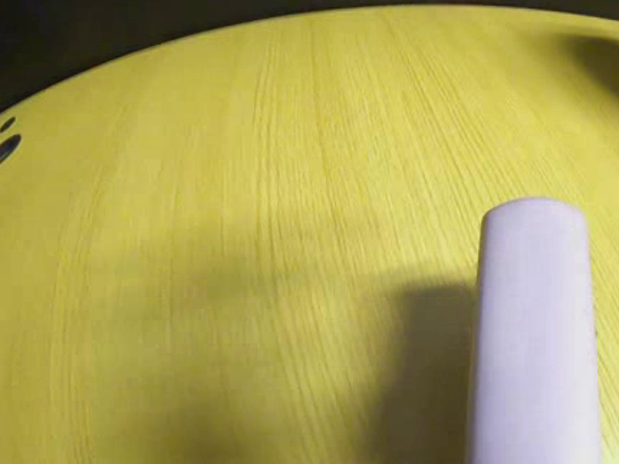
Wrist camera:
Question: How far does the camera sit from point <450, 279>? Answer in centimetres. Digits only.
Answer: 19.5

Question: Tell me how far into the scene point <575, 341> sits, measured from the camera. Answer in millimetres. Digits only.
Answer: 92

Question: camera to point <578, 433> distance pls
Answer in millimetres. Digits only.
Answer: 77

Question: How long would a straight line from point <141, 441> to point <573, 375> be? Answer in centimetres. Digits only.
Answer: 17.5

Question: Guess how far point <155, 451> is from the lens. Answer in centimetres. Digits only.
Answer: 17.0

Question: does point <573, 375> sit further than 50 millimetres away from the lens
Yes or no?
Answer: yes

